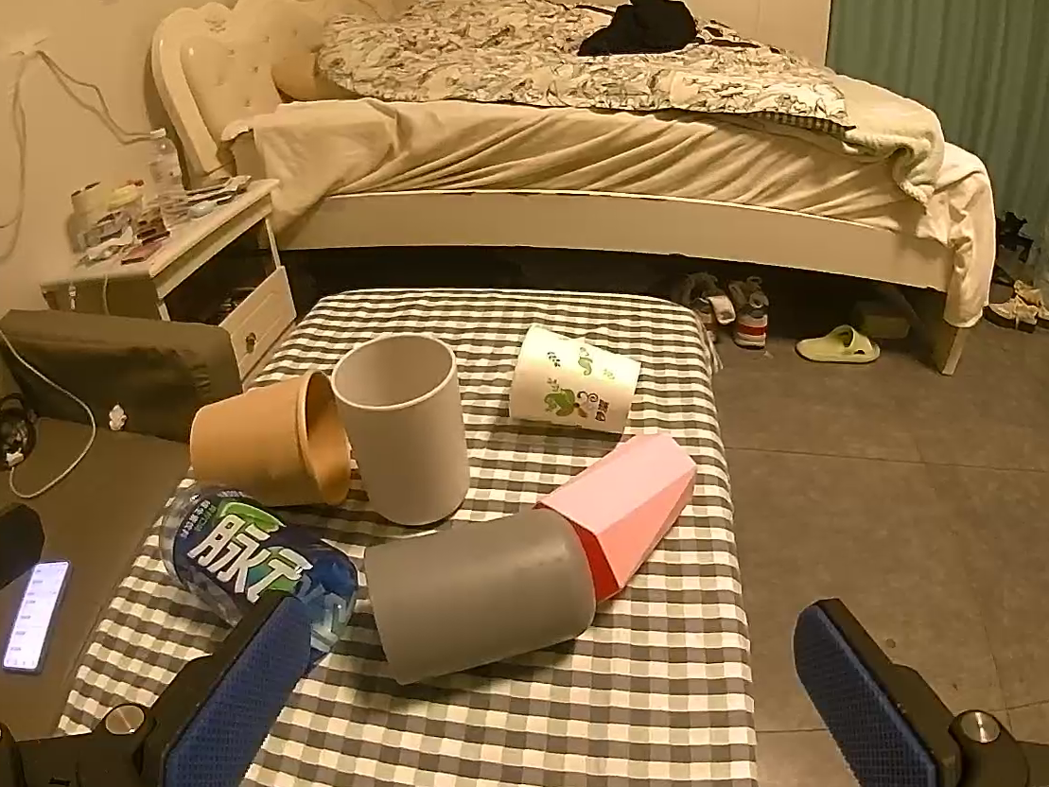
Operator: Quick one: the printed paper cup seen at (x=575, y=381) wider than 19 cm? Write 1 for yes and 0 for no.
Robot: 0
Operator: Moving the blue-labelled plastic bottle seen at (x=253, y=561) horizontally to reach the printed paper cup seen at (x=575, y=381): right or left?
Robot: right
Operator: From the camera's view, compared with the brown paper cup seen at (x=270, y=450), is the grey cup seen at (x=480, y=599) right or left?
Robot: right
Operator: From the grey cup seen at (x=480, y=599), which vertical direction in the image leads to the white cup seen at (x=404, y=443)? Say up or down.
Robot: up
Operator: Someone wants to drag the brown paper cup seen at (x=270, y=450) to the pink cup seen at (x=632, y=512). Do they drag it right or left in the picture?
Robot: right
Operator: Which horizontal direction in the frame leads the white cup seen at (x=404, y=443) to the printed paper cup seen at (x=575, y=381)?
Robot: right
